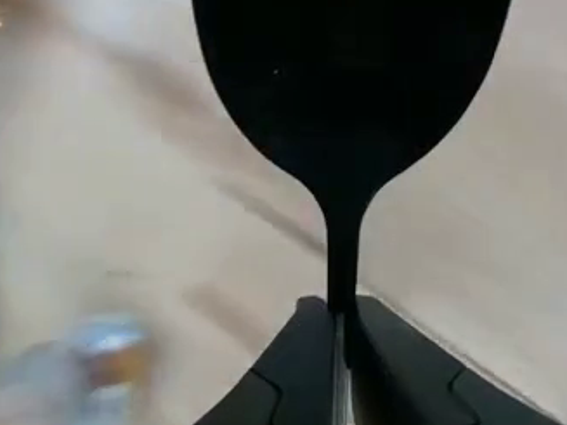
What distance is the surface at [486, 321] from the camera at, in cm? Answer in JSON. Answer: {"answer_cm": 17.6}
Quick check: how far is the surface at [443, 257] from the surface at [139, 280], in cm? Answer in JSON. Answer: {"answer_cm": 11.2}
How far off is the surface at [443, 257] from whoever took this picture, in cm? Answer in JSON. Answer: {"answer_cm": 17.8}
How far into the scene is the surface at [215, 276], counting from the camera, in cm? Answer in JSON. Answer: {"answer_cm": 20.5}
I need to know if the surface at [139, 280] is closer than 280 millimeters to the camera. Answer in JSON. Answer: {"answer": true}
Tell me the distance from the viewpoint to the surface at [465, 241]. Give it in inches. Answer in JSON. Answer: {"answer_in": 6.9}
